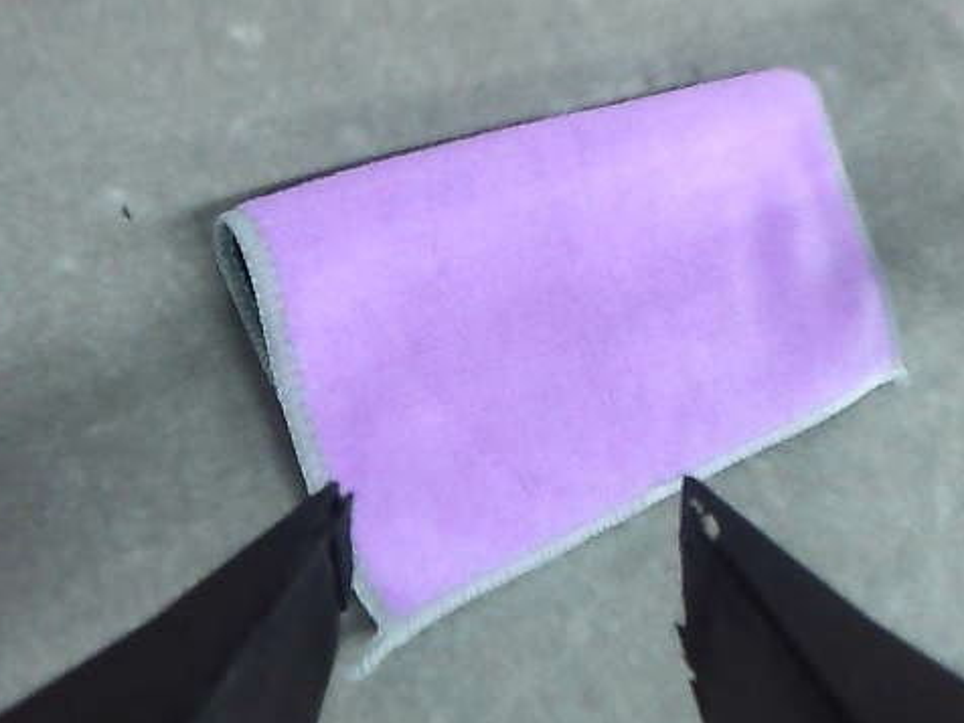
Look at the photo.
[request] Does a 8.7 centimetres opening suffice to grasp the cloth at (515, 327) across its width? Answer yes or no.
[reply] no
